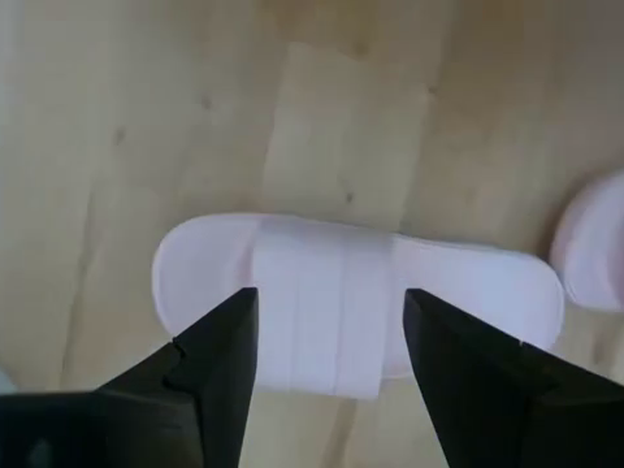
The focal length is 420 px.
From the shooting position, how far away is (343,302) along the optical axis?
0.206 metres

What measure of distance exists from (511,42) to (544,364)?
25.5 cm

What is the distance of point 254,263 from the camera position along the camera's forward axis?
0.207 m

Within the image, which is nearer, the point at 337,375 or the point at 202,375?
the point at 202,375

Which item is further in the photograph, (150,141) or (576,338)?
(576,338)

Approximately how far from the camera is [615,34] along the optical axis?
27.8cm

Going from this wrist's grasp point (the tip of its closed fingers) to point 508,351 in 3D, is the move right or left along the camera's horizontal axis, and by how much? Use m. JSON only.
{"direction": "right", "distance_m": 0.028}

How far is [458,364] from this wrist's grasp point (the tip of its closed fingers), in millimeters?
37

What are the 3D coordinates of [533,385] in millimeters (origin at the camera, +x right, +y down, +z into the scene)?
(32, 22, 62)

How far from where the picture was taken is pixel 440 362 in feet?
0.285

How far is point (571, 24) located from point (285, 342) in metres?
0.265

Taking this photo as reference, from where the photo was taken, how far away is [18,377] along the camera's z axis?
234mm

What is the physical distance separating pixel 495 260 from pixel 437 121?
0.298ft

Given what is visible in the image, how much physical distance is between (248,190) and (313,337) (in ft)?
0.302

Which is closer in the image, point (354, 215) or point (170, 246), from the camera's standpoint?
point (170, 246)

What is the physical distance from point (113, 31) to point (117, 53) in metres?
0.011

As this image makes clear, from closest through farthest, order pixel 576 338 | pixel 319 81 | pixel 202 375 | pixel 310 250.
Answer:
1. pixel 202 375
2. pixel 310 250
3. pixel 319 81
4. pixel 576 338

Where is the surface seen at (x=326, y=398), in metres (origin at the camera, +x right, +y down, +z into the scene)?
(0.009, 0.108, 0.274)

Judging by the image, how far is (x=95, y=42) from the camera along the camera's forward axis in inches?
8.46

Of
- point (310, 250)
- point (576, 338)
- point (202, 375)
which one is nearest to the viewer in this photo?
point (202, 375)

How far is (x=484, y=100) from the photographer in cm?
26.5

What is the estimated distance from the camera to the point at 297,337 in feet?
0.691

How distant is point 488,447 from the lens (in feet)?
0.233

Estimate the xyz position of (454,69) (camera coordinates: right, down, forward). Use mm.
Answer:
(86, -100, 258)

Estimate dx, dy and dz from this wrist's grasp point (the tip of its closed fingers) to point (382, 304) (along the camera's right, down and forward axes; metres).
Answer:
(0.028, 0.015, 0.097)

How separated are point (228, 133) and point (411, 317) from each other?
0.560 feet

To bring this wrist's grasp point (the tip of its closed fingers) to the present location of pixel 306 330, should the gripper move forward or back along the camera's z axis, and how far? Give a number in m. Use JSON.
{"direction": "forward", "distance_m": 0.100}
